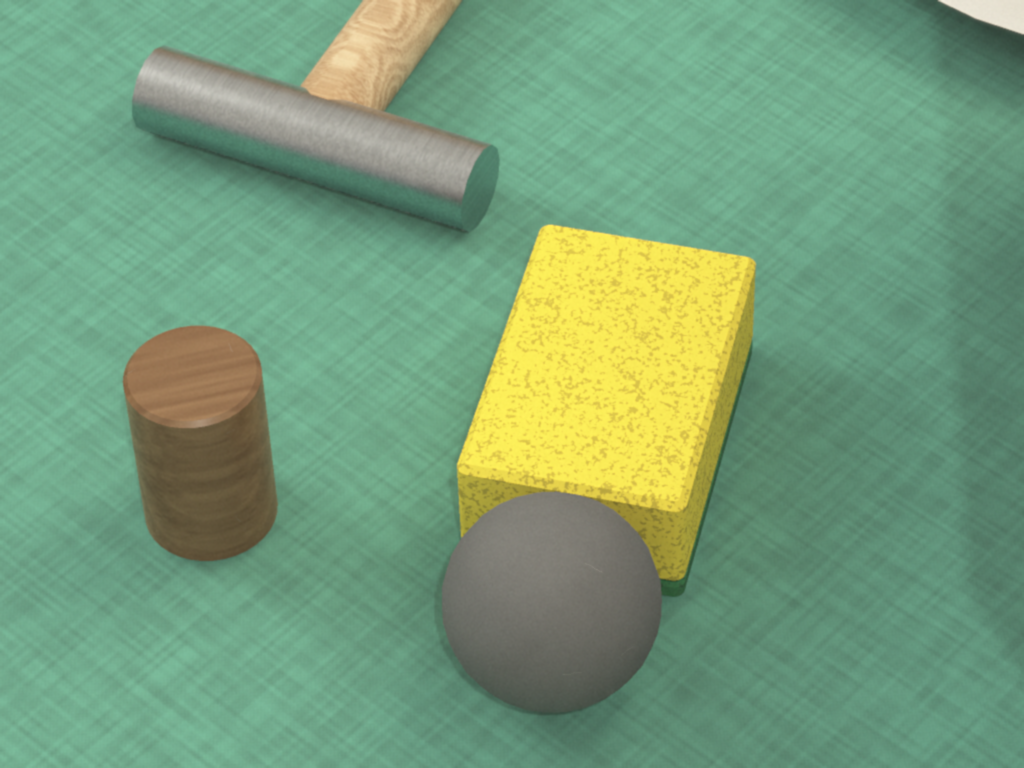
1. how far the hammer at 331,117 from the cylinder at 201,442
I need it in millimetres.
152 mm
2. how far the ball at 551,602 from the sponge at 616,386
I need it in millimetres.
86 mm
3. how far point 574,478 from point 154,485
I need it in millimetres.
113 mm
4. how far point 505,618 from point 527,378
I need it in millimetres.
88 mm
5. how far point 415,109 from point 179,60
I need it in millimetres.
75 mm
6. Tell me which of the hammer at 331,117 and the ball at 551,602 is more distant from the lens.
the hammer
